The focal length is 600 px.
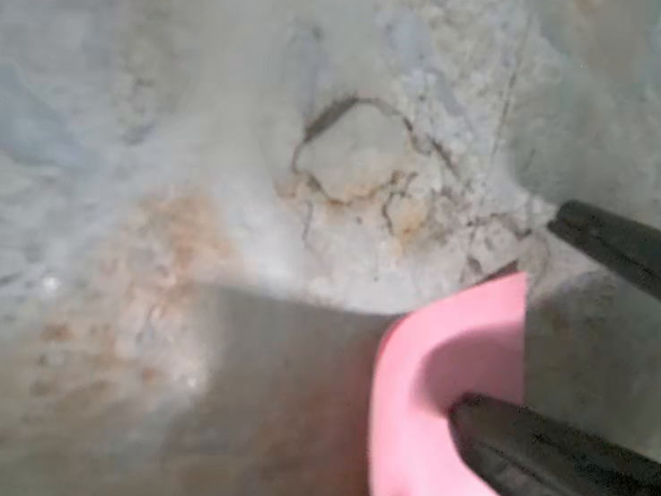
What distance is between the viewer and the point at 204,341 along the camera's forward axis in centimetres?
7.9

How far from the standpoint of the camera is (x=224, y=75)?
72 mm

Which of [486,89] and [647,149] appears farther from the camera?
[647,149]

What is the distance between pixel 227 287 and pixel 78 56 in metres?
0.030

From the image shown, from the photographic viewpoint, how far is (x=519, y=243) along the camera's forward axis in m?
0.105

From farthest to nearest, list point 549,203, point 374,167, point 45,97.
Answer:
point 549,203, point 374,167, point 45,97

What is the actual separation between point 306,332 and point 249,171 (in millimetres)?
23

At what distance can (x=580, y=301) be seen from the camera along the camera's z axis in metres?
0.118

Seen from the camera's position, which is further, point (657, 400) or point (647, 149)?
point (657, 400)

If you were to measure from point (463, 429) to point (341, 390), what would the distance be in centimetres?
2.3

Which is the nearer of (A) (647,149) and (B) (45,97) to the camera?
(B) (45,97)

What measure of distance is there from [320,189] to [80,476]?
0.141 feet

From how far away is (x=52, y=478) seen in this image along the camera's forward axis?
73 mm

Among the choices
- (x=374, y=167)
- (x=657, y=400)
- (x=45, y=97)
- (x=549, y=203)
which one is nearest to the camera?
(x=45, y=97)

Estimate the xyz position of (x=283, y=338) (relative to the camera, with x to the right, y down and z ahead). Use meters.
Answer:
(-0.006, 0.011, 0.084)

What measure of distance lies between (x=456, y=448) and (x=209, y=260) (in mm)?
53

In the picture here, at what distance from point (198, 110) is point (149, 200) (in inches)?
0.44

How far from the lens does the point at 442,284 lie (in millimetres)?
97

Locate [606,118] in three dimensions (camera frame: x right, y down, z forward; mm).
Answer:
(53, -23, 110)

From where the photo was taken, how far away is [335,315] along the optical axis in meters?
0.088

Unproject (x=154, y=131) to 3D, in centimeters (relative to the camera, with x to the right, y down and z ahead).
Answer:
(-1.9, -1.2, 7.0)

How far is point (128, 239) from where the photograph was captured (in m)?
0.071

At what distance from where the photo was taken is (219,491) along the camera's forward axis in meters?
0.085
